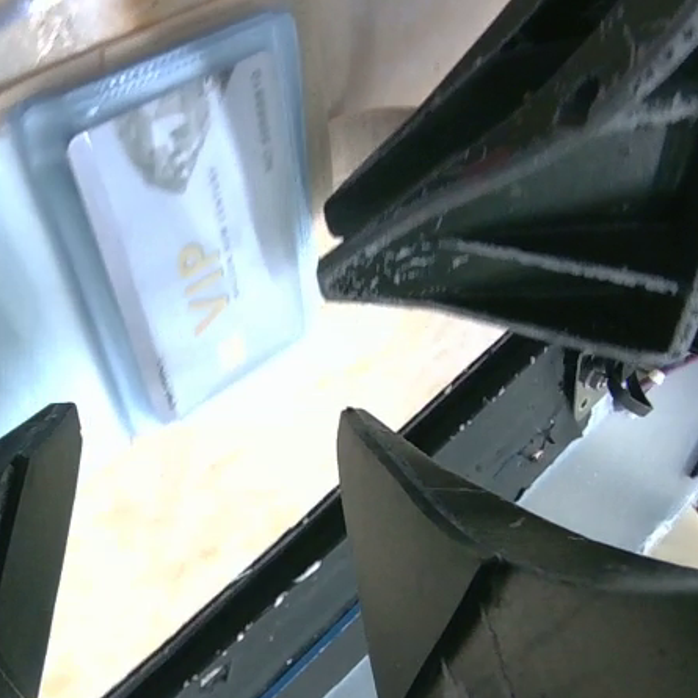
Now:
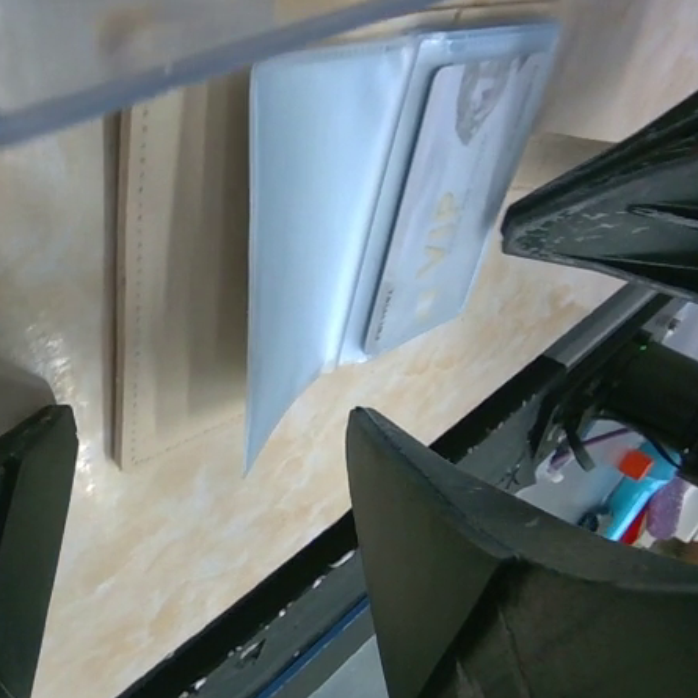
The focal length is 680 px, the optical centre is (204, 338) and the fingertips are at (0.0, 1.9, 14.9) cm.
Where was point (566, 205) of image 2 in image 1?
[360, 247]
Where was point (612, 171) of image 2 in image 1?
[395, 202]
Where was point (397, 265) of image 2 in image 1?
[152, 339]
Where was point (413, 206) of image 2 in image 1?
[131, 281]
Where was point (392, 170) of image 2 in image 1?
[81, 253]
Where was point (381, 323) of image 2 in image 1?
[169, 392]
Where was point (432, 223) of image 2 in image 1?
[182, 281]
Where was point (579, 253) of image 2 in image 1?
[407, 292]
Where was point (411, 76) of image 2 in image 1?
[30, 160]
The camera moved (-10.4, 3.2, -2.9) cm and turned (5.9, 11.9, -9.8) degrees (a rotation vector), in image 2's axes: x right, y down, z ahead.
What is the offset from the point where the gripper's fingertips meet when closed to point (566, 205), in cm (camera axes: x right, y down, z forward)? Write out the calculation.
Match in image 1: (360, 247)
Lens distortion: small
Without the rotation = (360, 247) rotated by (-5.9, -11.9, 9.8) degrees = (223, 334)
Disparity in x = 223 − 566 = -343 px
Pixels from centre = 223 − 204 = 19 px
Depth = (focal length × move right − pixels from centre × move ahead) / disparity = (680 × (-10.4) − 19 × (-2.9)) / (-343) = (-7072 − (-55.1)) / (-343) = -7016.9 / (-343) = 20.5 cm
Right of the camera = (x − centre x) × depth / focal length = (566 − 204) × 20.5 / 680 = 10.9 cm
Down from the camera = (y − centre y) × depth / focal length = (205 − 338) × 20.5 / 680 = -4.0 cm
Offset = (right, down, depth) − fingertips = (10.9, -4.0, 20.5) − (0.0, 1.9, 14.9) = (10.9, -5.9, 5.6) cm
If I closed now, would that point be between the fingertips? no
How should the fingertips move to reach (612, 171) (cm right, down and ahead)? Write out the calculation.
Match in image 1: (395, 202)
Lens distortion: small
Without the rotation = (395, 202) rotated by (-5.9, -11.9, 9.8) degrees = (261, 298)
Disparity in x = 261 − 612 = -351 px
Pixels from centre = 261 − 204 = 57 px
Depth = (focal length × move right − pixels from centre × move ahead) / disparity = (680 × (-10.4) − 57 × (-2.9)) / (-351) = (-7072 − (-165.3)) / (-351) = -6906.7 / (-351) = 19.7 cm
Right of the camera ≈ 12.0 cm
Down from the camera ≈ -4.9 cm
Offset = (right, down, depth) − fingertips = (12.0, -4.9, 19.7) − (0.0, 1.9, 14.9) = (12.0, -6.8, 4.8) cm
If I closed now, would that point be between the fingertips? no
